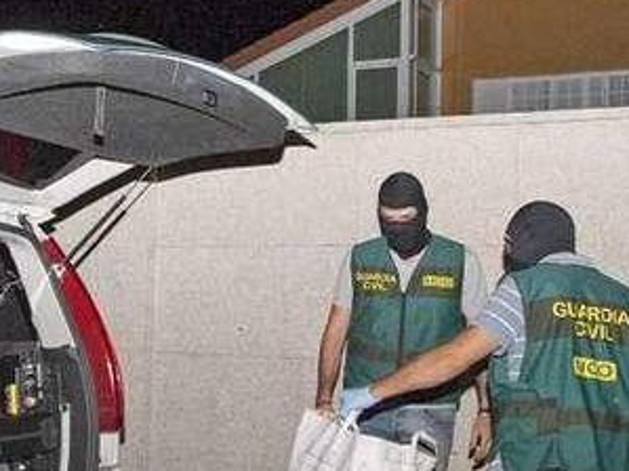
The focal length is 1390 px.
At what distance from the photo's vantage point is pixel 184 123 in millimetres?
5676

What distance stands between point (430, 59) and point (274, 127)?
12.1 m

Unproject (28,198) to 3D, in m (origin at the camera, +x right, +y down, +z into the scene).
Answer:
(-1.15, -0.15, 5.50)

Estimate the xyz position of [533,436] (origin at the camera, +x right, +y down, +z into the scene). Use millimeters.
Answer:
(656, 613, 4323)

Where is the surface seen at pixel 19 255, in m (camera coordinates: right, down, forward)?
(-1.18, 0.08, 5.47)

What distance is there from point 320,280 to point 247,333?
1.52ft

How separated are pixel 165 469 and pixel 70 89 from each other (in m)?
2.55

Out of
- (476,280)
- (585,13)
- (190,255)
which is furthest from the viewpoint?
(585,13)

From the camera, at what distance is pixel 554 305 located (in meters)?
4.35

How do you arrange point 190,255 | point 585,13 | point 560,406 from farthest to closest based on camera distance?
point 585,13
point 190,255
point 560,406

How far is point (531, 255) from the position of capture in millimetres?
4507

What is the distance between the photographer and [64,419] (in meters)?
5.27

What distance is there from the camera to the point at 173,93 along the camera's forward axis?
5.26 m

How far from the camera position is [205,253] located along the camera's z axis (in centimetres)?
697

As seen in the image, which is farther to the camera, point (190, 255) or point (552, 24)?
point (552, 24)

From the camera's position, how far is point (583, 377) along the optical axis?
435 cm

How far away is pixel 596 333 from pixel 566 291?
0.51ft

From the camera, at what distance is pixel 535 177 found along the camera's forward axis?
6319 mm

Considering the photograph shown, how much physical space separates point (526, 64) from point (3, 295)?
12.9m

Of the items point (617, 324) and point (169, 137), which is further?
point (169, 137)

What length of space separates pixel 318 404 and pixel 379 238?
2.36 feet

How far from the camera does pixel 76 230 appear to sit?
7.23 m
